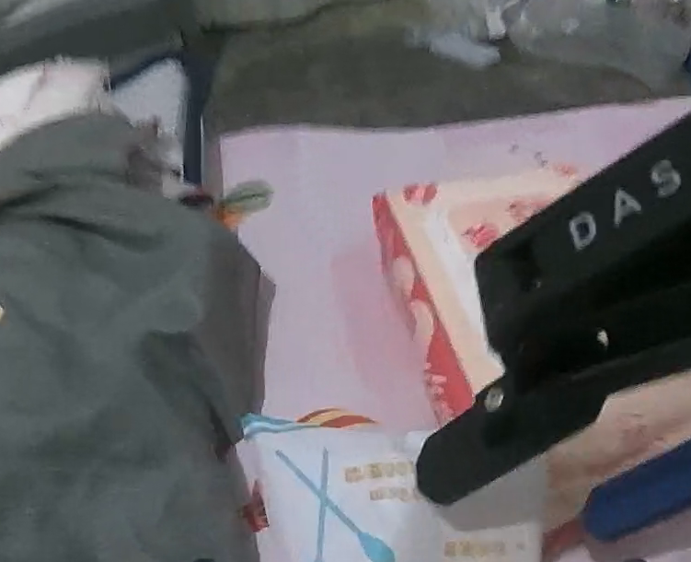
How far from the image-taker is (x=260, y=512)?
0.830ft

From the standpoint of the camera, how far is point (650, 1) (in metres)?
1.561

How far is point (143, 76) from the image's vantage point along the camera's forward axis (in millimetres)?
507

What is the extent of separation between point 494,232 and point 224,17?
2.031m

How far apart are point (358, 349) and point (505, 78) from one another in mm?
1394

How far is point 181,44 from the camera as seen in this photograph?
1.541 meters

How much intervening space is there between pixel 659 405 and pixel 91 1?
4.992 ft

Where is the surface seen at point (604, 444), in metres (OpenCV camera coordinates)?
(0.092, 0.057, 0.227)

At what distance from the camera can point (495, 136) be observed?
0.475 m

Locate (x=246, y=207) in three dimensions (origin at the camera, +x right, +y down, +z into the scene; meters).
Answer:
(-0.060, -0.045, 0.412)

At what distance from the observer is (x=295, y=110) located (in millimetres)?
1599

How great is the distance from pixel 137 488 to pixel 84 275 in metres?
0.115

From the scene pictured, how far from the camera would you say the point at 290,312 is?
0.338 metres

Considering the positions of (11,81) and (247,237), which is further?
(11,81)

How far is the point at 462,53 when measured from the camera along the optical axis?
1.684 meters

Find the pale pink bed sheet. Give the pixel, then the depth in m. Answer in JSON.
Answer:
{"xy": [322, 224], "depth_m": 0.389}

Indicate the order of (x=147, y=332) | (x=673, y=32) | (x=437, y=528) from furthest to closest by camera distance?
1. (x=673, y=32)
2. (x=147, y=332)
3. (x=437, y=528)

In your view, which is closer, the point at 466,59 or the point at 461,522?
the point at 461,522
